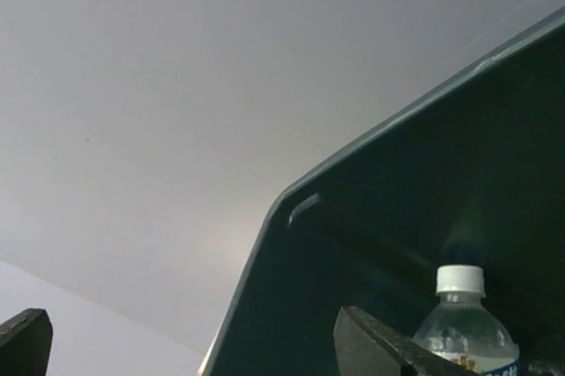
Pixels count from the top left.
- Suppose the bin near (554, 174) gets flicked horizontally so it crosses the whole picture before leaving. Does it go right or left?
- left
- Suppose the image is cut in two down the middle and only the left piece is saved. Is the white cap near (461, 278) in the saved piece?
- no
